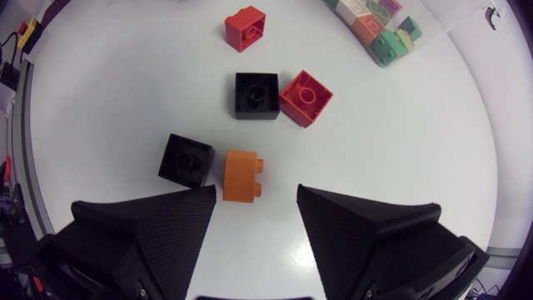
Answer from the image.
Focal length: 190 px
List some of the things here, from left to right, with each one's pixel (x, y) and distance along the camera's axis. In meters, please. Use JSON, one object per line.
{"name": "black toy brick", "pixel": [186, 162], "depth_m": 0.124}
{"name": "orange toy brick", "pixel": [240, 184], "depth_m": 0.113}
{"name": "red toy brick", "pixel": [243, 28], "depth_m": 0.134}
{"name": "black toy brick", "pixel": [256, 94], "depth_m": 0.140}
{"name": "red toy brick", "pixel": [303, 100], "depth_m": 0.148}
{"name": "white toy brick", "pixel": [349, 10], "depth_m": 0.163}
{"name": "orange toy brick", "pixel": [367, 27], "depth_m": 0.157}
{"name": "green toy brick", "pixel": [379, 11], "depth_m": 0.152}
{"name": "green toy brick", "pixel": [386, 47], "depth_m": 0.152}
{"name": "green toy brick", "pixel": [403, 37], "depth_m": 0.148}

